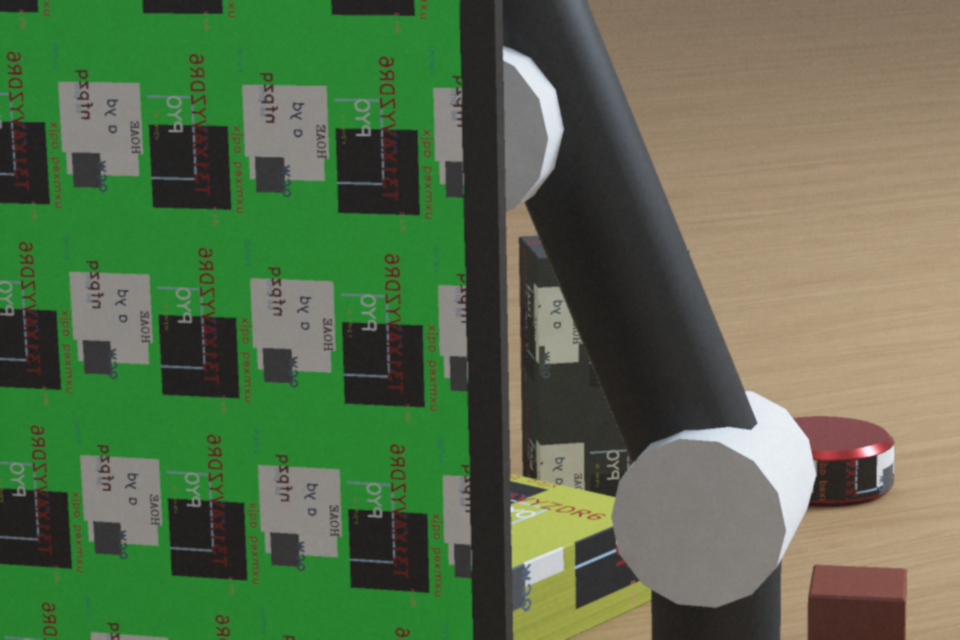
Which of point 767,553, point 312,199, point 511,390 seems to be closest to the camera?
point 312,199

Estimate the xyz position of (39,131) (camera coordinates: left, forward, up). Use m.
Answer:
(0.116, 0.653, 0.050)

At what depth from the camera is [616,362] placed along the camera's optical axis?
960mm

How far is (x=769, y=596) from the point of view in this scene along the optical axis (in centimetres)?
97.8

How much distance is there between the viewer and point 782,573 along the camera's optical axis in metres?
1.369

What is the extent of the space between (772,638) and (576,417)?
47.4 cm

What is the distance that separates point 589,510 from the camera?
51.96 inches

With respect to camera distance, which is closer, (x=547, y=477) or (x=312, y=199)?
(x=312, y=199)

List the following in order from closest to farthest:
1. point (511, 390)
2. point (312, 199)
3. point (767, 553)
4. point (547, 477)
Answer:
point (312, 199) < point (767, 553) < point (547, 477) < point (511, 390)

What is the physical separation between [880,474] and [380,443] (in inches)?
34.66

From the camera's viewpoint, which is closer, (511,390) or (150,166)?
(150,166)

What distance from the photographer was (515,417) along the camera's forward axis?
5.542 feet

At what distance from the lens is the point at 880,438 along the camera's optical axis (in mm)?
1498

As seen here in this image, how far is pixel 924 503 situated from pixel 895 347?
15.15 inches

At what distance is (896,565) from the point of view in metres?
1.378

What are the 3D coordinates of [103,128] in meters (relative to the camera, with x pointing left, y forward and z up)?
(0.099, 0.648, 0.050)

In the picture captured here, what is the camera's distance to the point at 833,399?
5.637ft

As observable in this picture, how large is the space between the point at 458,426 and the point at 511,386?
112.6cm

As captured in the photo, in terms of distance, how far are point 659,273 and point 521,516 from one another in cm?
38.3

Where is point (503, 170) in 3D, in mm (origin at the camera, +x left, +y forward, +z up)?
(-6, 631, 38)

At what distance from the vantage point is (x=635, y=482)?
955mm

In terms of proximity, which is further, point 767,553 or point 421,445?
point 767,553

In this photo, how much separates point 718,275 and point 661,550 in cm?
116.8
